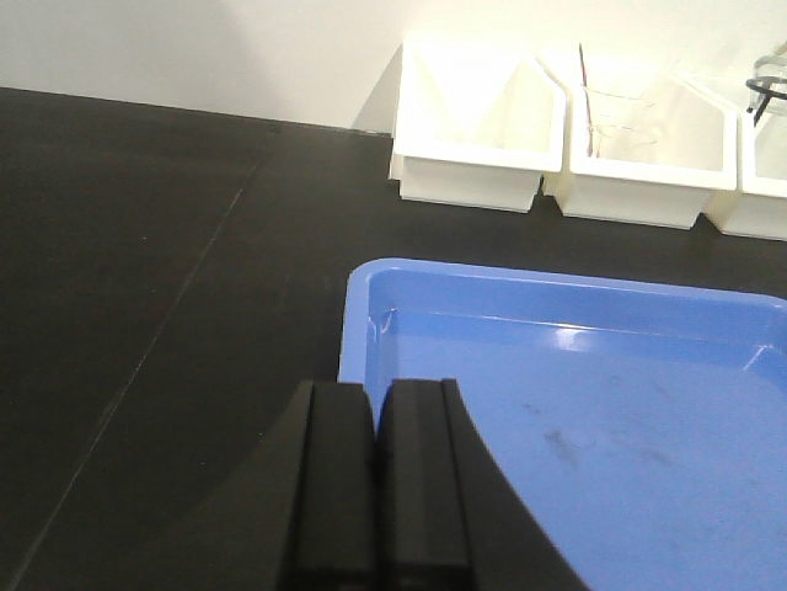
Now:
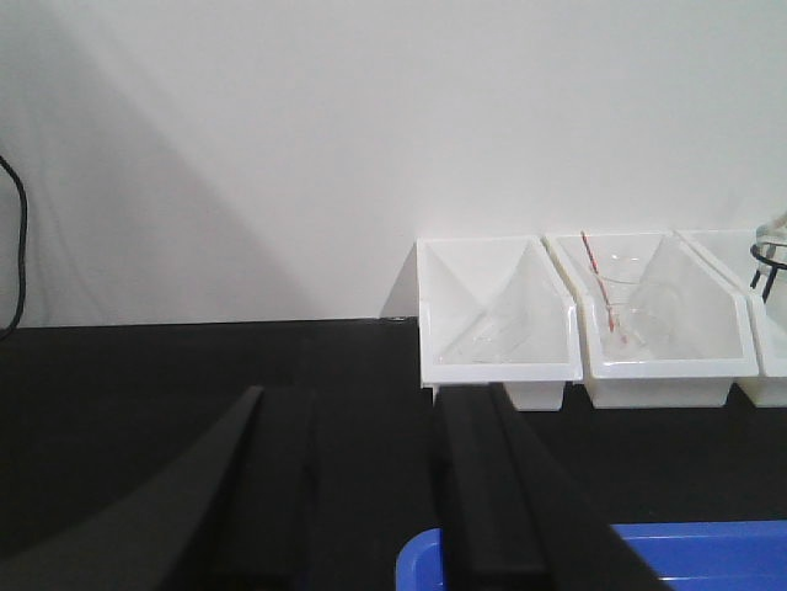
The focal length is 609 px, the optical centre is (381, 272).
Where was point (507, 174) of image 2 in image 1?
out of view
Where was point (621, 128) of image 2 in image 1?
out of view
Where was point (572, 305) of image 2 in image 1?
[561, 97]
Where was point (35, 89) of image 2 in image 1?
out of view
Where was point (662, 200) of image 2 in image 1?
[663, 33]
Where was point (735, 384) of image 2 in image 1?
[704, 214]
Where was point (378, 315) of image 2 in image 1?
[350, 125]
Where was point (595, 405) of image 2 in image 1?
[565, 213]
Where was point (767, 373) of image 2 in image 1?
[744, 189]
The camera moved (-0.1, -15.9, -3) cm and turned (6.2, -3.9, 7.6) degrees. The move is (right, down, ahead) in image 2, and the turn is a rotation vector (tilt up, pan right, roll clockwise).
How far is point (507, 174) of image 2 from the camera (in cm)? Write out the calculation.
In image 1: out of view, so can't triangulate
Depth ~ 75.2 cm
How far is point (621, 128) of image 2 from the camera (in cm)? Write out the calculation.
In image 1: out of view, so can't triangulate
Depth ~ 72.7 cm
